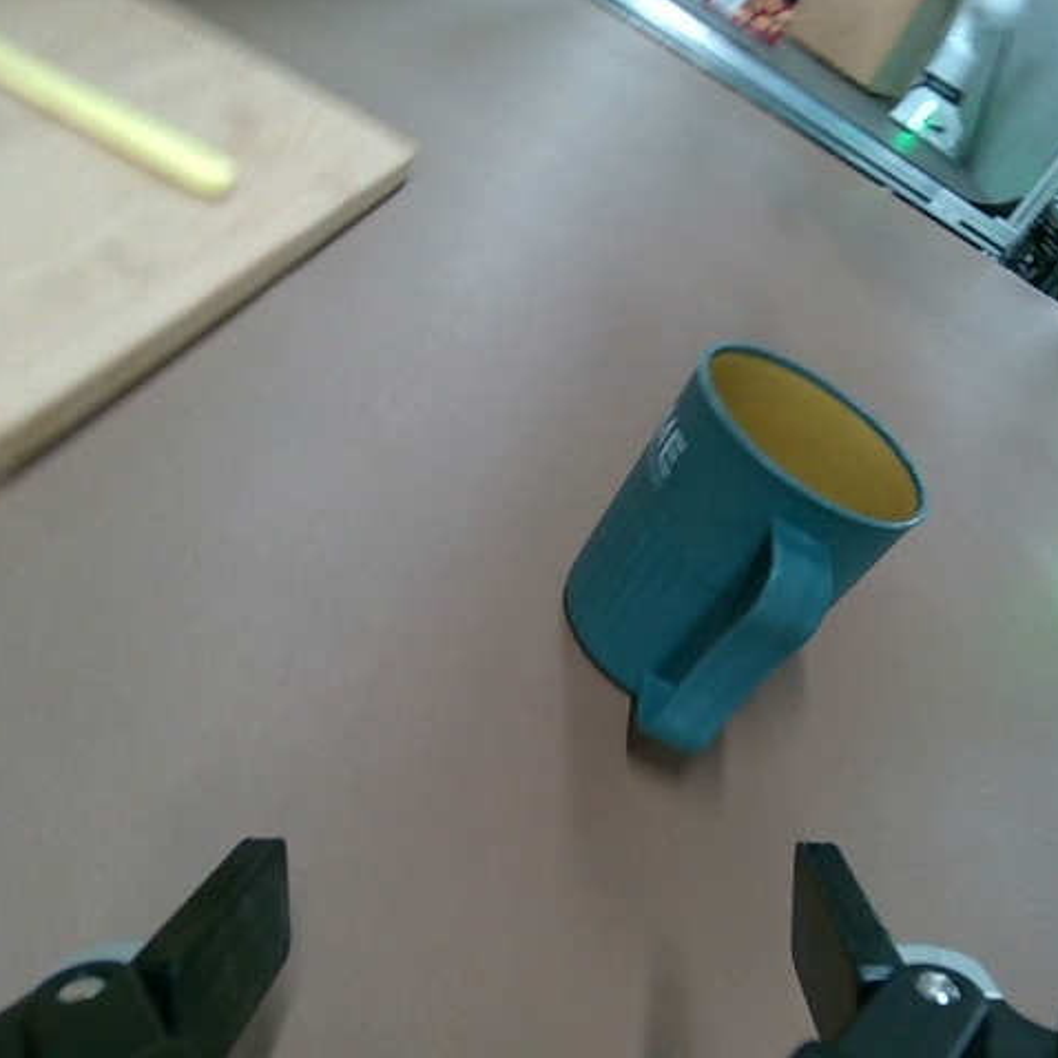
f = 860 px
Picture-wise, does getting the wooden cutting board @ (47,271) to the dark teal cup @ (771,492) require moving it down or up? down
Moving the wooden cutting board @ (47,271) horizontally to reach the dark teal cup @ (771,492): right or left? right
